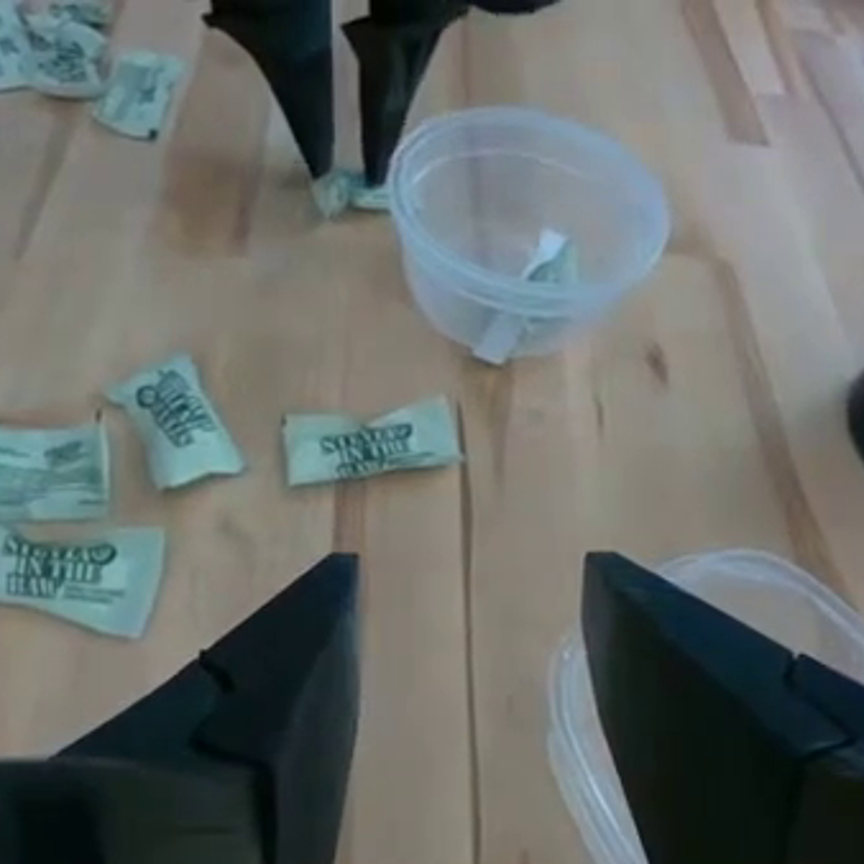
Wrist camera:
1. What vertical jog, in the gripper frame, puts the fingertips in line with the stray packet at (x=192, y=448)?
down: 1.6 in
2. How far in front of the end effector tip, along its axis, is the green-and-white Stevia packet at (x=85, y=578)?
5.0 in
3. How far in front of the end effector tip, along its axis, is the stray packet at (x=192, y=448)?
6.5 in
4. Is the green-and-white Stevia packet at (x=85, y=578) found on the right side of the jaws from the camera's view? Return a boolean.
false
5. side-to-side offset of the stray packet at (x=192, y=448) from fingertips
left: 3.3 in
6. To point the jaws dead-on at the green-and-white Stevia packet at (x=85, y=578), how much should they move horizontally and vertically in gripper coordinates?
left: 4.4 in, down: 2.7 in
